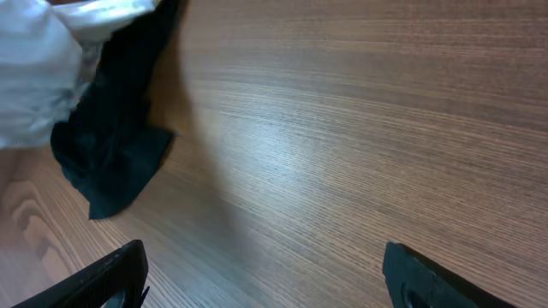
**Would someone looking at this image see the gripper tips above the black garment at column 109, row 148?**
no

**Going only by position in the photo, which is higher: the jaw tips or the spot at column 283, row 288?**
the jaw tips

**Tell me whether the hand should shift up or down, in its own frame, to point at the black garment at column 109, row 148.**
down

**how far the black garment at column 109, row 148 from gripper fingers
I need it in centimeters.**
40.7

